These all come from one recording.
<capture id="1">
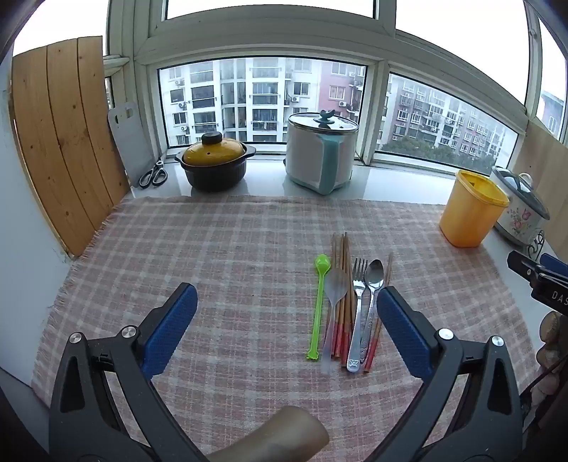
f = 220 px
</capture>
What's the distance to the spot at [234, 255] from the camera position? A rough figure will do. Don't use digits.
thirty-five centimetres
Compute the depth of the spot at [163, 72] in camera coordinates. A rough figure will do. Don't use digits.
forty-seven centimetres
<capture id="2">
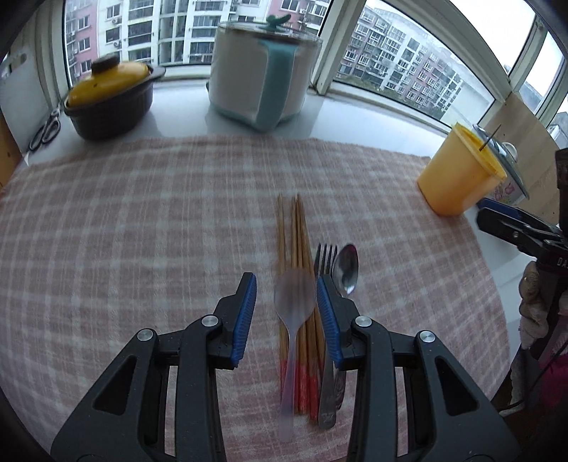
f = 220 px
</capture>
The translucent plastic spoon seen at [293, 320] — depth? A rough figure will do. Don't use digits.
seventeen centimetres
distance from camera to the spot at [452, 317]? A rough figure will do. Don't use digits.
twenty-two centimetres
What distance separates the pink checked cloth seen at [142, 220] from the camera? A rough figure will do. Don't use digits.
nineteen centimetres
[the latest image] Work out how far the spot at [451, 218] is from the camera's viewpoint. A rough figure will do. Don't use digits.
thirty-three centimetres
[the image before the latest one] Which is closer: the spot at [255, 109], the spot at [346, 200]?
the spot at [346, 200]
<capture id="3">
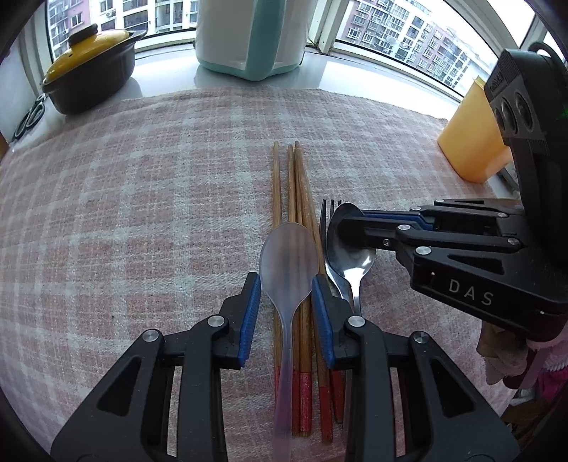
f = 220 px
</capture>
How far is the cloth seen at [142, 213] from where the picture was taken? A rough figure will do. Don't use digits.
fourteen centimetres
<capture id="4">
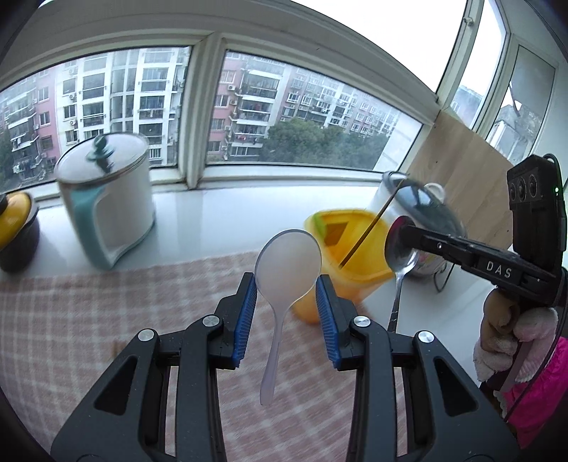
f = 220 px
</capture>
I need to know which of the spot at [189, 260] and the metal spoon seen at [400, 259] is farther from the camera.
the spot at [189, 260]
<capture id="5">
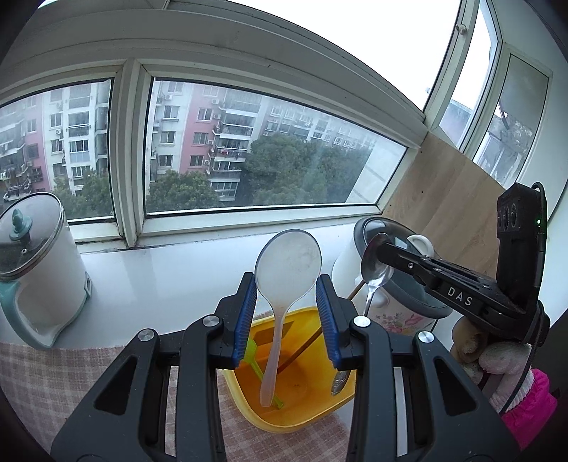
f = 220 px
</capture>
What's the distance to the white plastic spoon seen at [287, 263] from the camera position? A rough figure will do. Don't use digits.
twelve centimetres
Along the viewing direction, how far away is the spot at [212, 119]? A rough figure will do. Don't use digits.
thirty-five centimetres
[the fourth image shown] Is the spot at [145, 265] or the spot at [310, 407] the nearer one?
the spot at [310, 407]
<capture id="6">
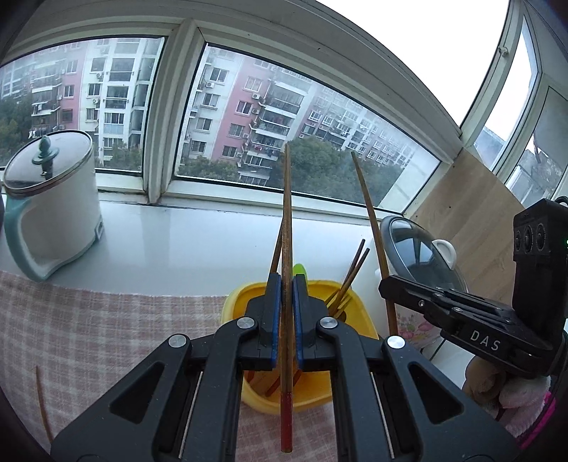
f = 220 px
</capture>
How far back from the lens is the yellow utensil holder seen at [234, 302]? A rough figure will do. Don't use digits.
sixteen centimetres
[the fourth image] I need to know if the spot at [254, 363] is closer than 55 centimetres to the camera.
yes
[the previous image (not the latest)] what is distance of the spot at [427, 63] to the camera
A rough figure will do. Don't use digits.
forty-eight centimetres
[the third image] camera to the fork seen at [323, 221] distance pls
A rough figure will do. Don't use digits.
sixteen centimetres
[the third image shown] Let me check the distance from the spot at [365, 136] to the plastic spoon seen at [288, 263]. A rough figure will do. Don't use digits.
eighteen centimetres
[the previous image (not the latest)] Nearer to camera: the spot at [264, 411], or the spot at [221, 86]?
the spot at [264, 411]
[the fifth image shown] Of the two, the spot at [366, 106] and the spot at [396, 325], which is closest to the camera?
the spot at [396, 325]
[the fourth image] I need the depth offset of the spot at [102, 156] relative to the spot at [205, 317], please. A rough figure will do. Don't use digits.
fifteen centimetres
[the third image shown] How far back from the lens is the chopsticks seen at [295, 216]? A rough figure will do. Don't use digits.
sixteen centimetres
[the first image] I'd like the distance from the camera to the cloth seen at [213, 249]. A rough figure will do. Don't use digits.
thirty-six centimetres
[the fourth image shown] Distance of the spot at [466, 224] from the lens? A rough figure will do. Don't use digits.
sixty-five centimetres
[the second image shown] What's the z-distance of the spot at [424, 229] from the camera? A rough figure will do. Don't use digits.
twenty-nine centimetres
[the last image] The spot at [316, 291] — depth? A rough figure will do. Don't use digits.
twenty-two centimetres
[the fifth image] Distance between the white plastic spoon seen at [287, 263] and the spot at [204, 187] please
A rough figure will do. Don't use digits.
thirty-eight centimetres
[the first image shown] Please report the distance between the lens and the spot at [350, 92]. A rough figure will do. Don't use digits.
fifty-five centimetres
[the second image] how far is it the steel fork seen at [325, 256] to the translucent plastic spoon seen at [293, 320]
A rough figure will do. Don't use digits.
seven centimetres
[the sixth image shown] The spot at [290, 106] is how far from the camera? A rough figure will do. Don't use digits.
forty centimetres
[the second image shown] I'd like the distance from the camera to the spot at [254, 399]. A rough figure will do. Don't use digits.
thirteen centimetres
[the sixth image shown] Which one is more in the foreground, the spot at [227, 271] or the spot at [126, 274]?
the spot at [126, 274]
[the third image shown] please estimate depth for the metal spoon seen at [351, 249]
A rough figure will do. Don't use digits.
fourteen centimetres
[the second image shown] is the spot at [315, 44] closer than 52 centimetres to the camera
yes
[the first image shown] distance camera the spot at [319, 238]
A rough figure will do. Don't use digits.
thirty-eight centimetres
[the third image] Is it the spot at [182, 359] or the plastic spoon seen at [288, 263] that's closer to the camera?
the spot at [182, 359]
